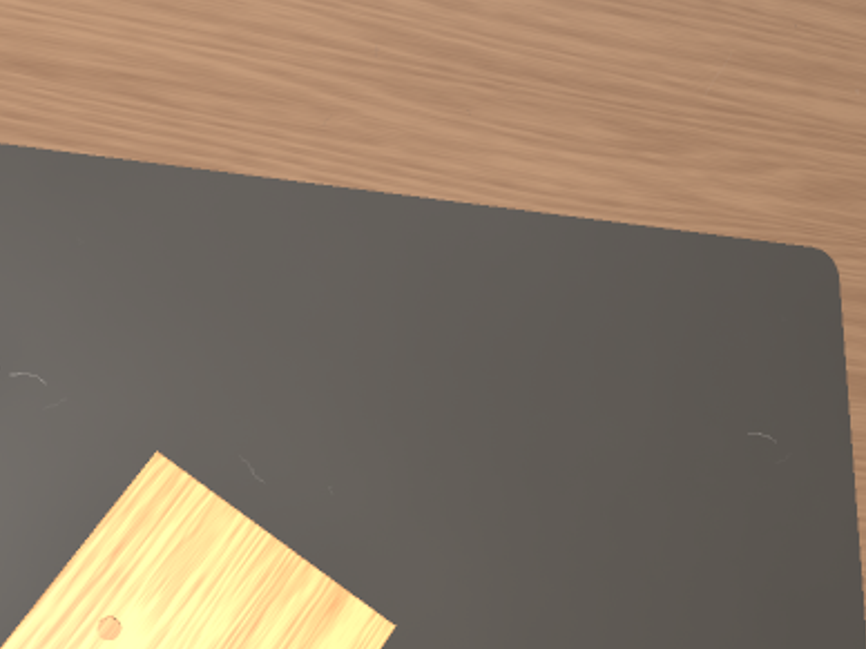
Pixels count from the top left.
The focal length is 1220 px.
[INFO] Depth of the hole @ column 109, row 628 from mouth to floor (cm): 0.4 cm
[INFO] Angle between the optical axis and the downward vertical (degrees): 24 degrees
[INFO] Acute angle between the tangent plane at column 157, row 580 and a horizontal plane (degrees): 0 degrees
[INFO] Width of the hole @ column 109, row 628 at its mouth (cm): 0.6 cm
